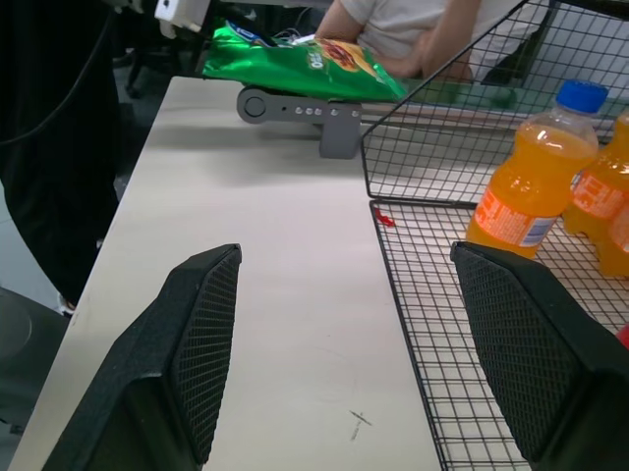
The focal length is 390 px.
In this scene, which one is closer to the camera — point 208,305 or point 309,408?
point 208,305

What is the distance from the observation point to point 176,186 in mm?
391

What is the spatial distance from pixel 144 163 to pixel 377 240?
26.3 centimetres

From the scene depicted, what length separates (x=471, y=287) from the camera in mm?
93

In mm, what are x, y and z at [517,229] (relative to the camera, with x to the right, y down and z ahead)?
(167, -5, 314)

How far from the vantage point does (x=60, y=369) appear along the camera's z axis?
23.4 cm

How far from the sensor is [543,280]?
0.241 ft

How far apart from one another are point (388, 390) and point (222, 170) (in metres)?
0.29

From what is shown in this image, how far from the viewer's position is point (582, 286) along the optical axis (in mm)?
341

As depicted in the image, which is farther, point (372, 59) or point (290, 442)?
point (372, 59)

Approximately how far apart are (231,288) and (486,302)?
5.8cm

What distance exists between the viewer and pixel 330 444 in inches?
8.42

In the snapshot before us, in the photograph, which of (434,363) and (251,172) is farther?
(251,172)

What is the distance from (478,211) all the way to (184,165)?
30.2 cm

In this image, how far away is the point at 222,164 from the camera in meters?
0.43

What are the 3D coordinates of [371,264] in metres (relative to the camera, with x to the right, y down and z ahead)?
(0.050, 0.025, 0.330)

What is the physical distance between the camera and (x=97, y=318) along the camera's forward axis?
264mm

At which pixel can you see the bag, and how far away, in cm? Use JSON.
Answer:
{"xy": [294, 61], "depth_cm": 39.8}
